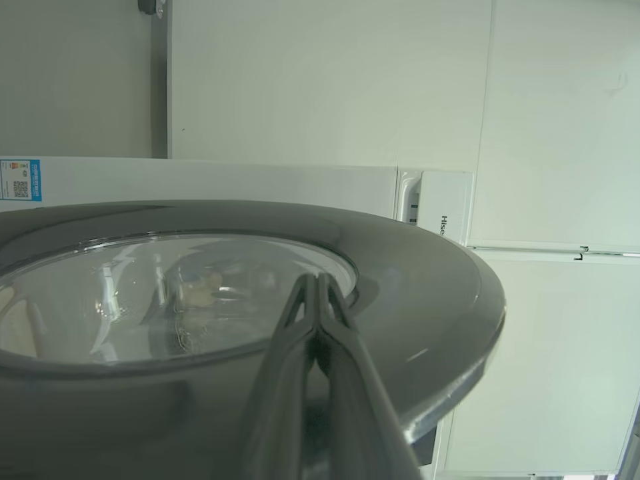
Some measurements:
The range offset of the spot at [595, 363] beyond the spot at [69, 171] is 34.8 cm.
The range offset of the spot at [629, 272] beyond the spot at [213, 175] is 30.4 cm.
The range offset of the spot at [29, 121] beyond the spot at [355, 179] is 15.4 cm.
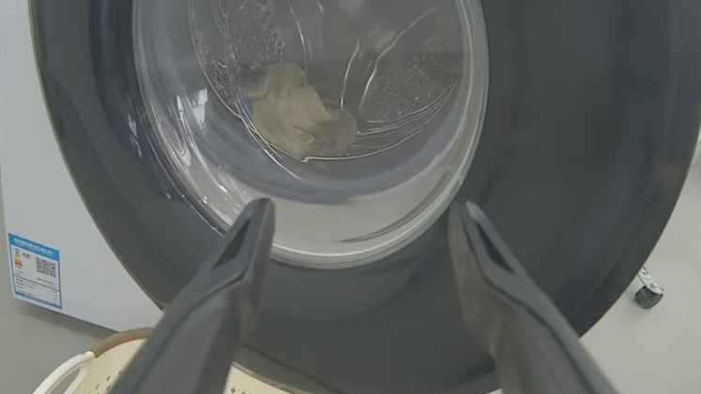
The range offset of the spot at [153, 157] beyond the spot at [431, 330] is 11.5 cm.
The range offset of the spot at [534, 211] beyond the spot at [551, 374] is 18.1 cm.
The range offset of the spot at [656, 361] beyond the spot at [343, 309] is 63.6 cm.
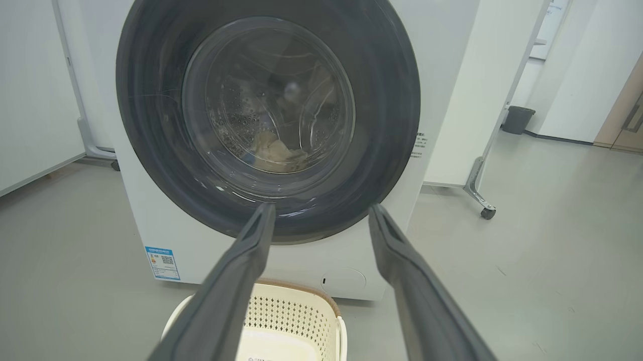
The range offset of the spot at [582, 166] beyond the spot at [360, 91] is 169.8 cm.
